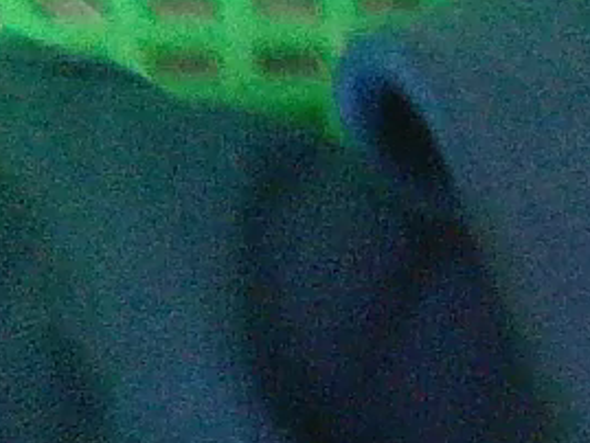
> 7 cm — is point (332, 387) closer than that to the camera?
no
> Tell me the distance from the viewpoint to point (174, 417). In centimetres, please. Round it. Number only.
8
> What distance separates point (16, 373) from point (332, 387), in centimetres? Round it. Number only.
3
> How far does point (16, 373) lie from the point of view of this shot, in centimetres? Round it. Number only.
9
> What's the range from the camera to point (205, 387), in centimetres? Round it. Number only.
8
